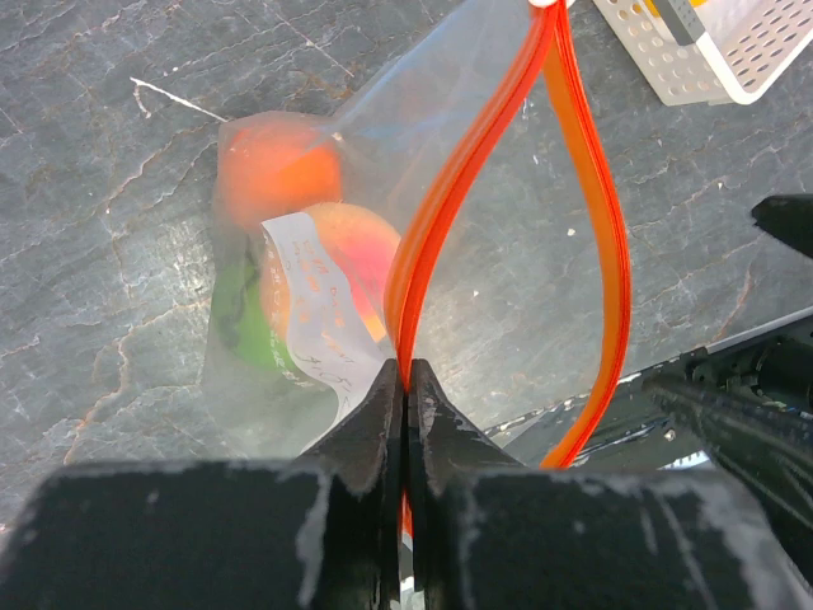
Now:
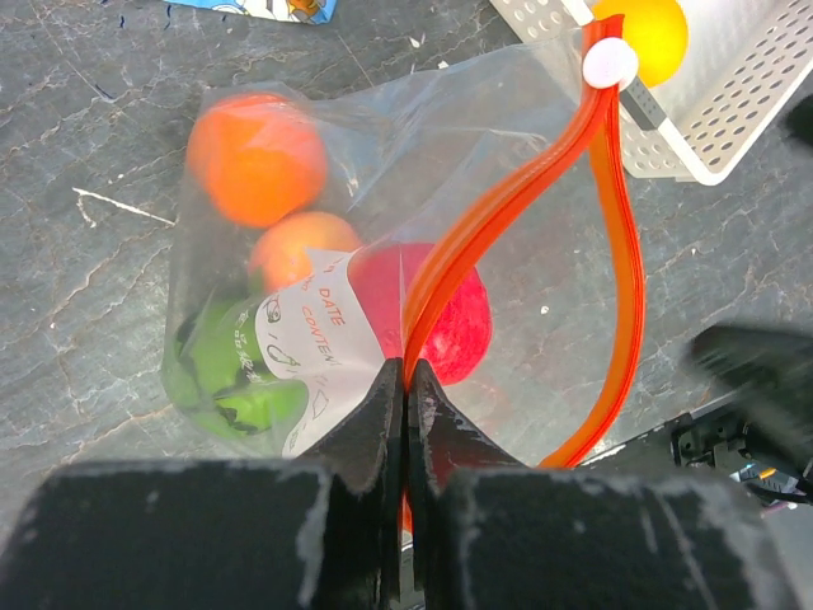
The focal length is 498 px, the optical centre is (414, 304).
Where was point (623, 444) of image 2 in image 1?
[638, 372]
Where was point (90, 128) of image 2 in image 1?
[148, 20]
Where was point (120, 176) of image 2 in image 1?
[174, 68]
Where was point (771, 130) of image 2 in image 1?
[807, 66]
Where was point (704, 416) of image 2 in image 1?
[719, 351]
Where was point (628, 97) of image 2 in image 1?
[669, 9]
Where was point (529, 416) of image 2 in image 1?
[550, 336]
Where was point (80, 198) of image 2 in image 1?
[137, 88]
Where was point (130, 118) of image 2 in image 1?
[185, 12]
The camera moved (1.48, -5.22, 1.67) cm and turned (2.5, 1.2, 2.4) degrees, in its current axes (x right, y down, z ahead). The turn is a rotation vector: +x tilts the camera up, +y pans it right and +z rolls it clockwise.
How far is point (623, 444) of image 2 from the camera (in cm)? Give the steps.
Same point in image 1: (638, 372)
Lens distortion: small
With the camera's turn undone = (638, 372) rotated by (-2.5, -1.2, -2.4) degrees = (630, 384)
Shift in y = 384 - 444 = -60 px
Pixels from centre = 384 - 304 = 80 px
Depth = (focal length · move down - pixels from centre · move ahead) / shift = (498 · (-5.22) - 80 · 1.67) / (-60) = (-2599.56 - 133.6) / (-60) = -2733.16 / (-60) = 45.6 cm
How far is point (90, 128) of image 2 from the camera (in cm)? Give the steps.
Same point in image 1: (148, 20)
Lens distortion: small
With the camera's turn undone = (148, 20) rotated by (-2.5, -1.2, -2.4) degrees = (130, 56)
Shift in y = 56 - 128 = -72 px
Pixels from centre = 56 - 304 = -248 px
Depth = (focal length · move down - pixels from centre · move ahead) / shift = (498 · (-5.22) - (-248) · 1.67) / (-72) = (-2599.56 - (-414.16)) / (-72) = -2185.4 / (-72) = 30.4 cm
